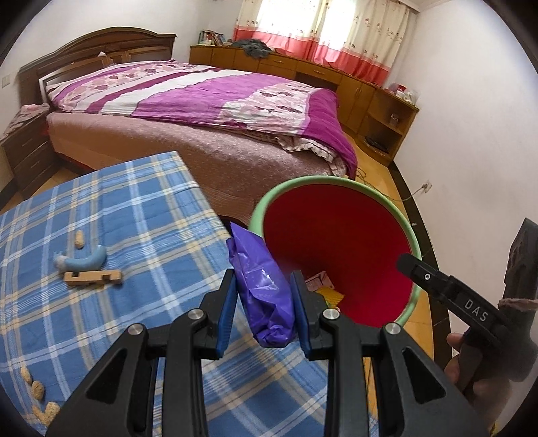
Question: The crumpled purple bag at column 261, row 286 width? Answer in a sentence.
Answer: The crumpled purple bag at column 261, row 286 measures 2.7 centimetres across.

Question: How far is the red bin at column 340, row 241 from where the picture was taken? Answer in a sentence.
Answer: The red bin at column 340, row 241 lies at roughly 38.0 centimetres from the camera.

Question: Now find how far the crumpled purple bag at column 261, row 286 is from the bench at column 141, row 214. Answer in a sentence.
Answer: The Euclidean distance from the bench at column 141, row 214 to the crumpled purple bag at column 261, row 286 measures 20.3 centimetres.

